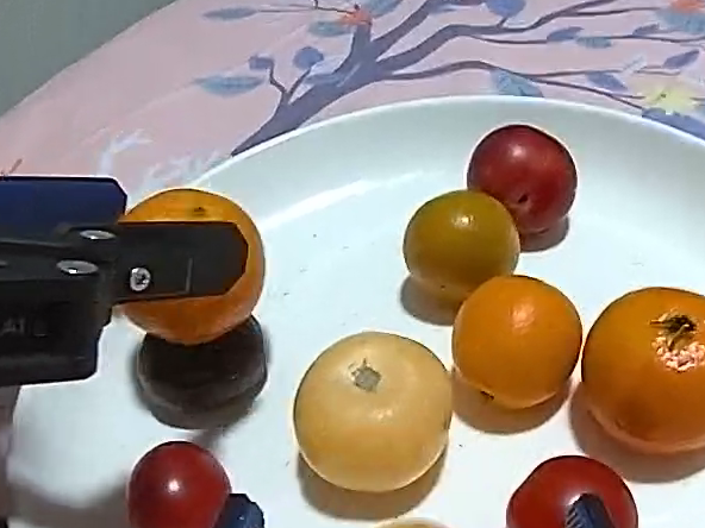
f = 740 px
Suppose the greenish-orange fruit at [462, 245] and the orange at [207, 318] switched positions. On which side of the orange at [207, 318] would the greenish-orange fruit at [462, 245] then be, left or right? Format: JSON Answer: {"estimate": "left"}
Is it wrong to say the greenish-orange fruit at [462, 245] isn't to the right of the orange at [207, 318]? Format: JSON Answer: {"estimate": "yes"}
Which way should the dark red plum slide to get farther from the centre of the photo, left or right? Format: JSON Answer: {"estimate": "right"}
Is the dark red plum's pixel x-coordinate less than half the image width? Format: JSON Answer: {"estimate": "no"}
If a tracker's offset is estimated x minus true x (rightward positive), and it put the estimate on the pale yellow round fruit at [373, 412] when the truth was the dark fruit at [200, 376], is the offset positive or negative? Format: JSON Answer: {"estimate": "positive"}
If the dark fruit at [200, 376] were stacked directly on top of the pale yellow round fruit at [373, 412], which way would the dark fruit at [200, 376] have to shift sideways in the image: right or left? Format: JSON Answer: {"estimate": "right"}
